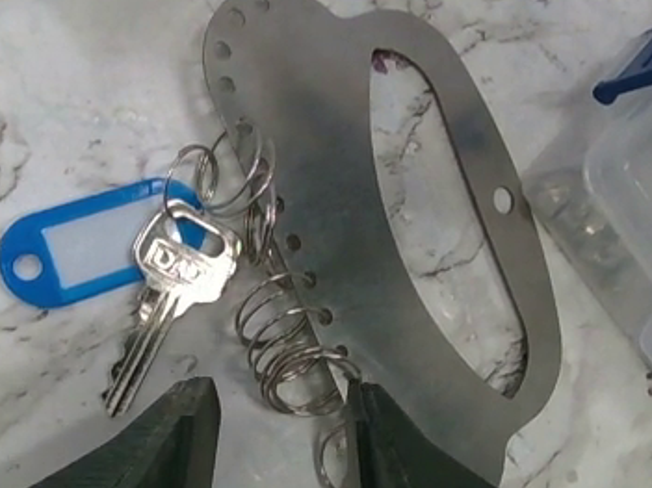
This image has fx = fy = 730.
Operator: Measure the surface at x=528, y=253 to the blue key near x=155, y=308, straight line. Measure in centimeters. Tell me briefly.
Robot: approx 11.2 centimeters
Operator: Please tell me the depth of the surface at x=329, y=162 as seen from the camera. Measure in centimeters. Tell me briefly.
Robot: That's 19.1 centimeters.
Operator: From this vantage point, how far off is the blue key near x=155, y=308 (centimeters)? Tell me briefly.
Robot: Around 17.5 centimeters.
